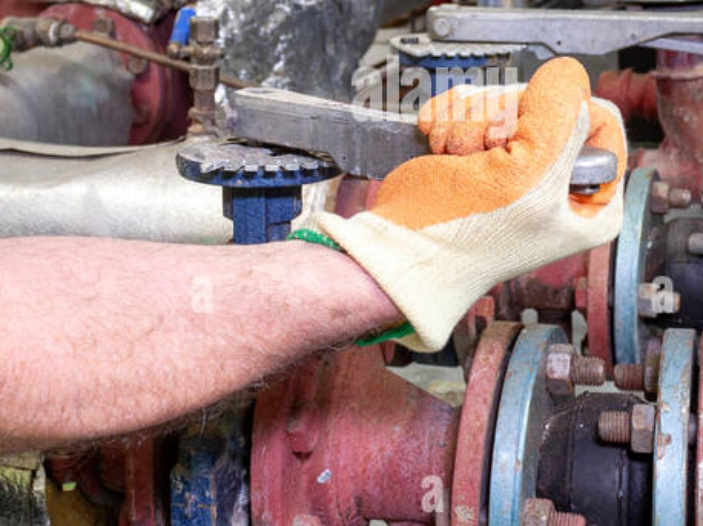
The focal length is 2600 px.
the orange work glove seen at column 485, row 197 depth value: 1.76 m
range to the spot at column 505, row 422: 1.90 m
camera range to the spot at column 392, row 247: 1.76 m
